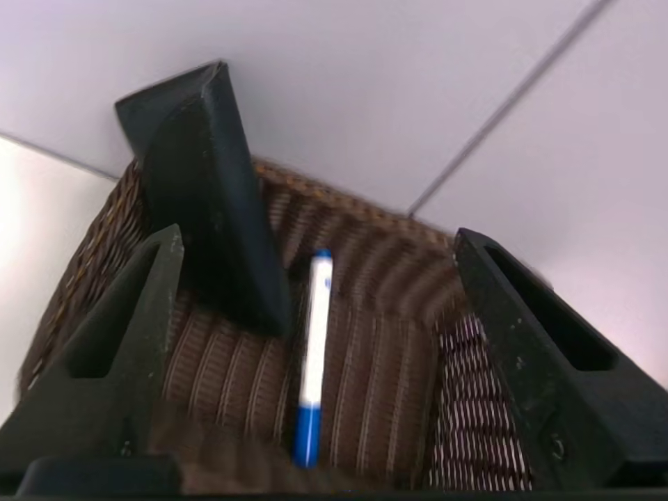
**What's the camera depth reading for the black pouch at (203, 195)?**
0.255 m

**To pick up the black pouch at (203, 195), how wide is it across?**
0.073 m

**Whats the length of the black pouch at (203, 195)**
0.160 m

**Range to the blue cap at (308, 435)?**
0.314 m

